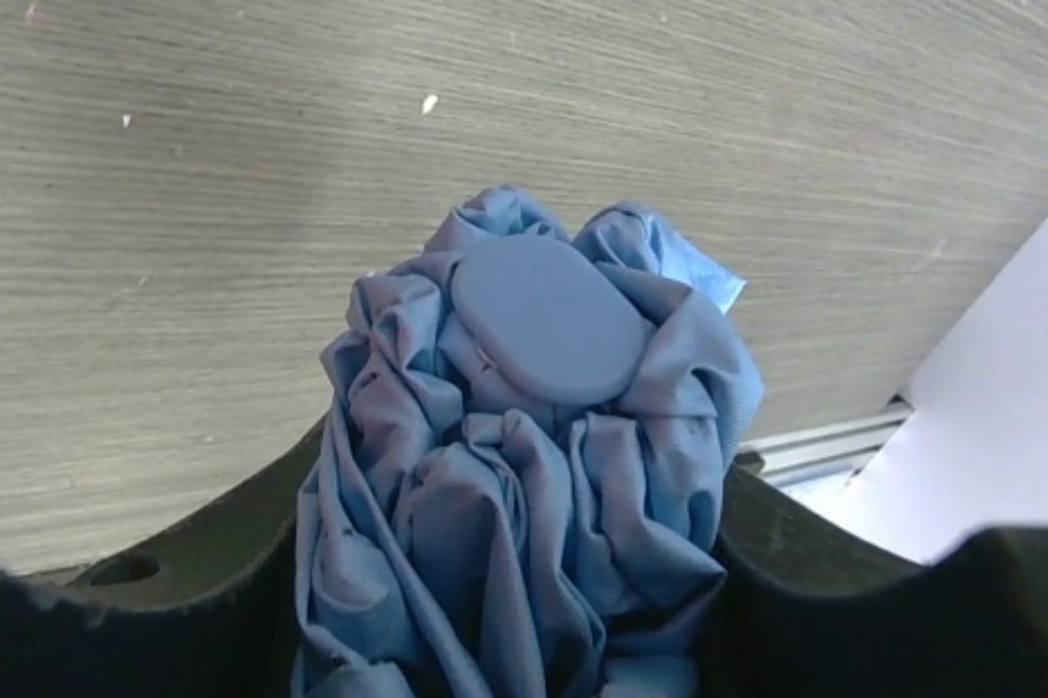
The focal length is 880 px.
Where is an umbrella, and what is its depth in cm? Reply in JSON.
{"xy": [510, 526], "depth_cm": 8.1}
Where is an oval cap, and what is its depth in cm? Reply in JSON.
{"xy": [546, 317], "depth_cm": 9.5}
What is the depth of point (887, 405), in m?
0.687
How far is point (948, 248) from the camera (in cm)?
53.0
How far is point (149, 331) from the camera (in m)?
0.248
